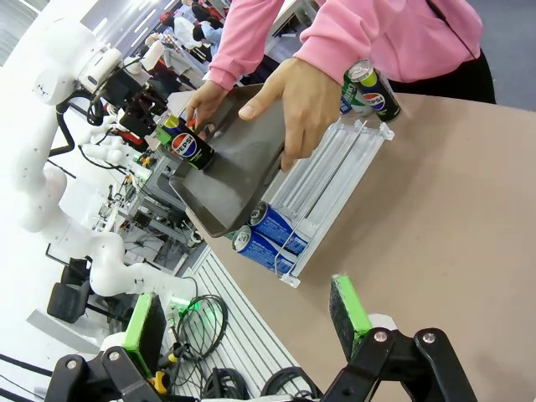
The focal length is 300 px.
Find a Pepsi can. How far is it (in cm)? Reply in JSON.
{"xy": [266, 221], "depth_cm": 53.5}
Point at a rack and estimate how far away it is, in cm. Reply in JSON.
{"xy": [311, 196], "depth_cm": 67.7}
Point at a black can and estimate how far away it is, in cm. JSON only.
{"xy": [378, 95], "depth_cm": 56.7}
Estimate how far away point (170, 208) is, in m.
3.04
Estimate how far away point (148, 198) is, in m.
2.87
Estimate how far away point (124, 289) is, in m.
0.90
